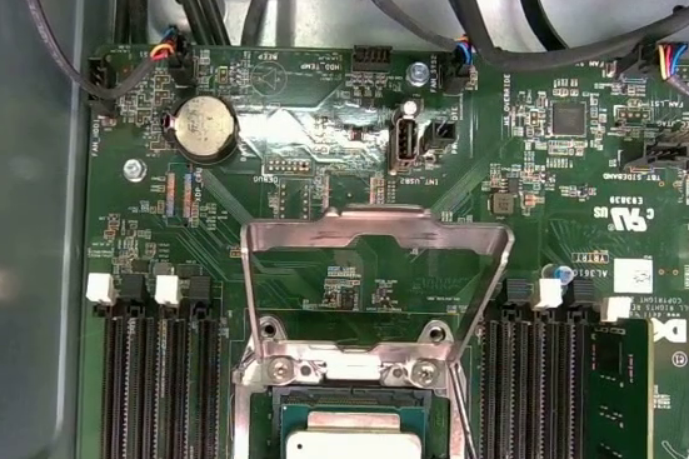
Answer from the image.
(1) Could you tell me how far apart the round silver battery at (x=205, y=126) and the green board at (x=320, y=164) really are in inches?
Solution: 1.6
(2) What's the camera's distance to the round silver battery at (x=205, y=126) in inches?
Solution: 6.4
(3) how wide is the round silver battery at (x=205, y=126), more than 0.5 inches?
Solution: Yes.
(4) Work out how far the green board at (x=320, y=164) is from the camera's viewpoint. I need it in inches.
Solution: 6.6
